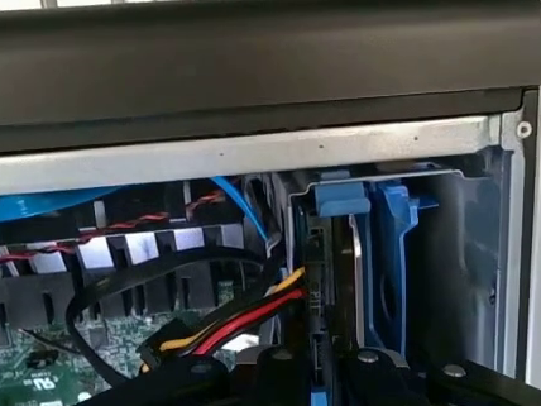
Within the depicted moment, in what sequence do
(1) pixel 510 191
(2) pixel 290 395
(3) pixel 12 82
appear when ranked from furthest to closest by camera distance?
(1) pixel 510 191, (3) pixel 12 82, (2) pixel 290 395

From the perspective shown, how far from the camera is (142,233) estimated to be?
0.701 ft

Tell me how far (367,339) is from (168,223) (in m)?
0.099

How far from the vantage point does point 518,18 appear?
139 millimetres

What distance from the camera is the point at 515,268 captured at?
160 mm

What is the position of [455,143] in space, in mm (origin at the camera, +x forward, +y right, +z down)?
(146, 55, -18)

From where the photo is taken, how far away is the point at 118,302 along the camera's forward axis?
23.0cm

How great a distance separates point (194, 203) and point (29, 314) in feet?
0.305

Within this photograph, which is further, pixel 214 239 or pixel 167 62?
pixel 214 239

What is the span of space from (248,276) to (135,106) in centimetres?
11.9

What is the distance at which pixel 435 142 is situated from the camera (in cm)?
14.5

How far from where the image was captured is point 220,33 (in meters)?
0.132

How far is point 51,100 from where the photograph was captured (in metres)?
0.131

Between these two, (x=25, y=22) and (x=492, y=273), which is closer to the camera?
(x=25, y=22)

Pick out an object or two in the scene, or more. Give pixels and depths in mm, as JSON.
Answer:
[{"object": "disk", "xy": [343, 254], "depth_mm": 171}]

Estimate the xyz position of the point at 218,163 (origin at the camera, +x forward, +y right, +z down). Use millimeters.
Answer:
(141, -15, -11)

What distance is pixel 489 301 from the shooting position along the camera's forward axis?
18.3 cm

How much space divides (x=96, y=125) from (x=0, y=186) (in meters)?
0.032
